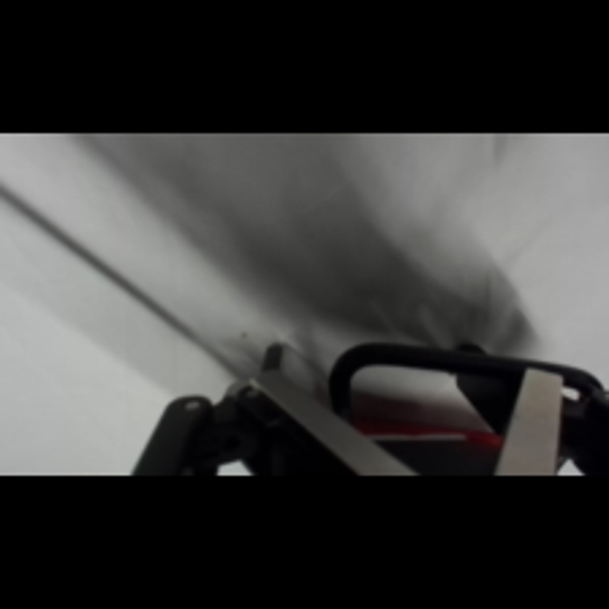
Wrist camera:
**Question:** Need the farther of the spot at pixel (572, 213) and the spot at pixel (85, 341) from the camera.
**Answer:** The spot at pixel (85, 341)

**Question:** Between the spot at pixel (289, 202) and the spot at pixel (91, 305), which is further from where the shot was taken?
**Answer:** The spot at pixel (91, 305)

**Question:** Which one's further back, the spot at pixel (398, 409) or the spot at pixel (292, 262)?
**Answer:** The spot at pixel (398, 409)

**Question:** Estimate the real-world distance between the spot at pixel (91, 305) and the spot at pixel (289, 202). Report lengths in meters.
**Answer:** 0.100 m

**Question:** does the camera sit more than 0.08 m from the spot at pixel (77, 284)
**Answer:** Yep

